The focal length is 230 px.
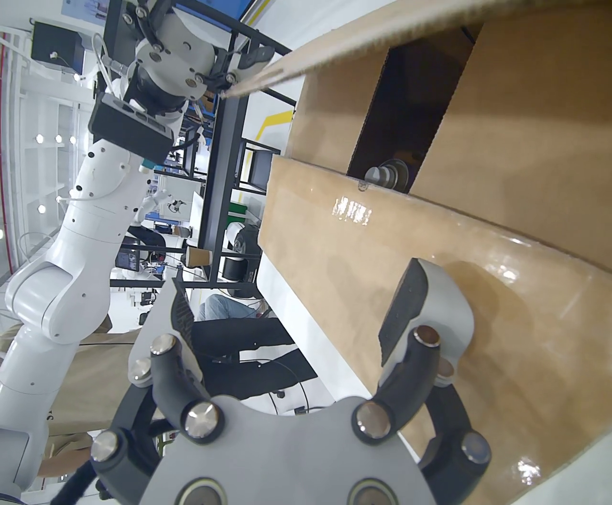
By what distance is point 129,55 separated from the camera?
0.648m

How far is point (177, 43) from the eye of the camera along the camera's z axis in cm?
21.5

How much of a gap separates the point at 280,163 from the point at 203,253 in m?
0.643

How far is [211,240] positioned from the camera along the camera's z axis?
2.784 feet

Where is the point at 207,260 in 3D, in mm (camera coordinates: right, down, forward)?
(-313, 25, 826)

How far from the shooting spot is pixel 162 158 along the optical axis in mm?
228

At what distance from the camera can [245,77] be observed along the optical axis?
0.246 meters

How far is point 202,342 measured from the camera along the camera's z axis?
2.943ft

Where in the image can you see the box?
(334,249)

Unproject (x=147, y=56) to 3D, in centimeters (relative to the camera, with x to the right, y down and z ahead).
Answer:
(-14.7, -20.1, 21.2)

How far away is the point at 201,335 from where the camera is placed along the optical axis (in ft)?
2.968

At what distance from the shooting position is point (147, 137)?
214mm
